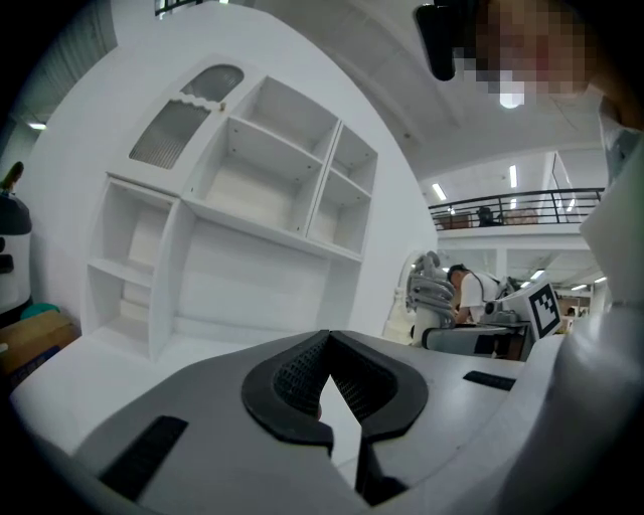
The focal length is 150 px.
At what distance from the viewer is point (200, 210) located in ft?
1.31

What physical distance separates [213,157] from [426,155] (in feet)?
17.97

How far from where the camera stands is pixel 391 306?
1224 mm

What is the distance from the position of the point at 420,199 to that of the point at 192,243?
2009 millimetres

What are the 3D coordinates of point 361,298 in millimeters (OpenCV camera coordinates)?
(248, 278, 983)

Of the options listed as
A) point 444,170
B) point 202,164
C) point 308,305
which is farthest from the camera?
point 444,170

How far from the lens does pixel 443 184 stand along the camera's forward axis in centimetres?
388.8

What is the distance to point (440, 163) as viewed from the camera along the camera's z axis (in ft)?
11.19

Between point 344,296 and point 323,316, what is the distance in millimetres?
179

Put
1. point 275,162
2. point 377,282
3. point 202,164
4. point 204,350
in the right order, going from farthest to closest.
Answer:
point 377,282 → point 275,162 → point 204,350 → point 202,164

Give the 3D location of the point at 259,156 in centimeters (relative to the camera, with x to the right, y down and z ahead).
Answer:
(-27.5, -42.3, 54.0)

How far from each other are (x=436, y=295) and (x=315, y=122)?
33.89 inches

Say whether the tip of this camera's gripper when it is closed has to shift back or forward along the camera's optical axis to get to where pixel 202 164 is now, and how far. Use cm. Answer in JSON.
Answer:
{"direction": "forward", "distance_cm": 24.0}

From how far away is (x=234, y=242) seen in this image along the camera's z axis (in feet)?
1.94

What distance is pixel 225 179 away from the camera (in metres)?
0.54

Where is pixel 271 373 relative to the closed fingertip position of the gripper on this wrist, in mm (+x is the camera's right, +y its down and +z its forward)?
(-30, -5, -58)

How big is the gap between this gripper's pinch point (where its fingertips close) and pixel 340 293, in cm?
61.4

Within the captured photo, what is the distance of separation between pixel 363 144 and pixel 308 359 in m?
0.91

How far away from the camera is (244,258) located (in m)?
0.61

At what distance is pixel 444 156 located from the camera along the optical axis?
325.5 cm

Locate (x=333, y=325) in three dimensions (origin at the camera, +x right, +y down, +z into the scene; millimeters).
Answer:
(42, 326, 685)

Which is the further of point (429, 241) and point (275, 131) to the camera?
point (429, 241)

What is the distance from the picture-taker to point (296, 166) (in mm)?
578

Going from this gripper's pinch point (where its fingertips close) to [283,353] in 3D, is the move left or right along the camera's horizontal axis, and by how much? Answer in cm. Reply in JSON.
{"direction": "left", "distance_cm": 3.0}

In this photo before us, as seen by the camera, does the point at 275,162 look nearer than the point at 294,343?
No

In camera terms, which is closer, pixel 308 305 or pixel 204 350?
pixel 204 350

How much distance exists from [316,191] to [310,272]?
1.355 feet
